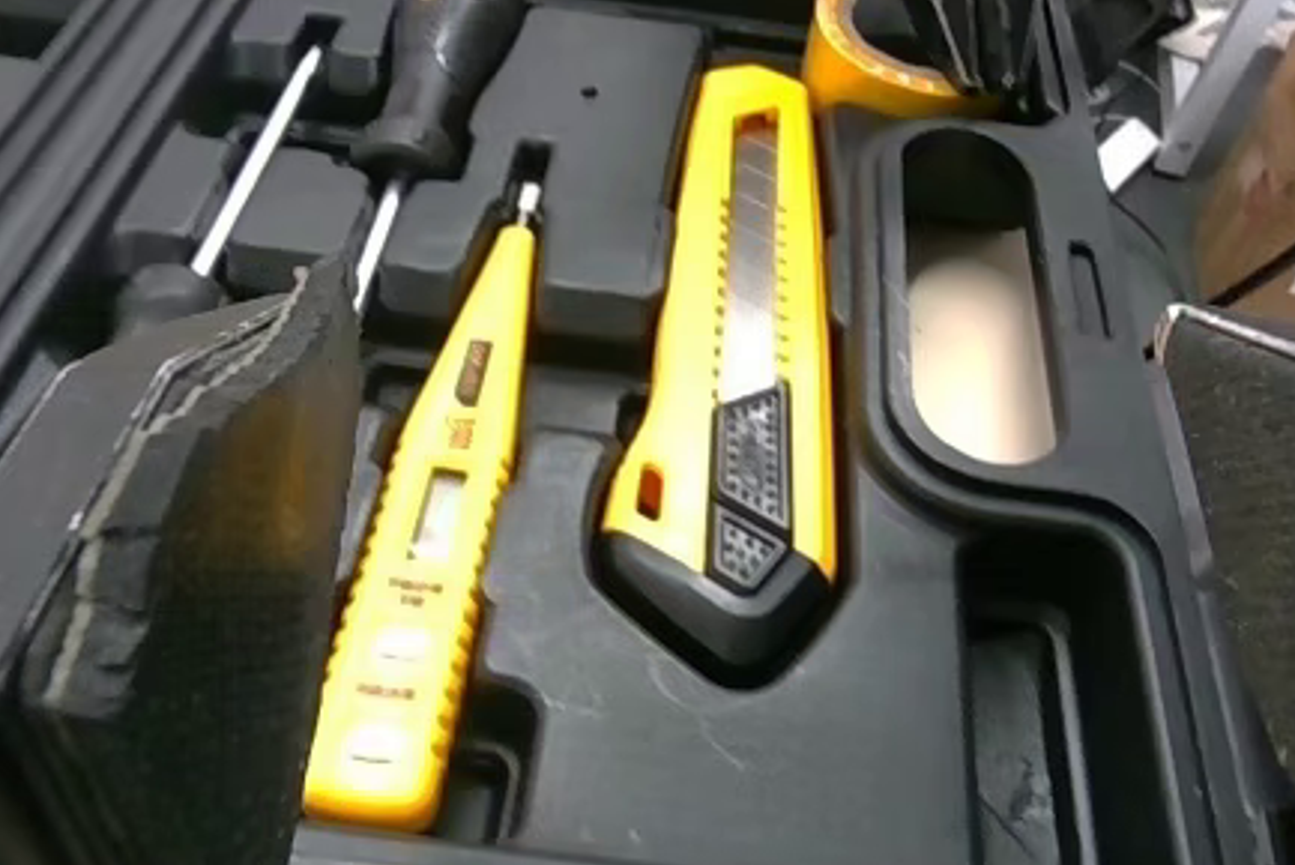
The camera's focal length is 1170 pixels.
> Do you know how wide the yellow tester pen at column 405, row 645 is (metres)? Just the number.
0.018
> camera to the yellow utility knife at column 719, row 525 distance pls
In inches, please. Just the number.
7.0
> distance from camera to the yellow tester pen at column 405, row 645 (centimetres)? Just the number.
16.7
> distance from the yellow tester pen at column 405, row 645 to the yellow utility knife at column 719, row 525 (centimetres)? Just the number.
4.9
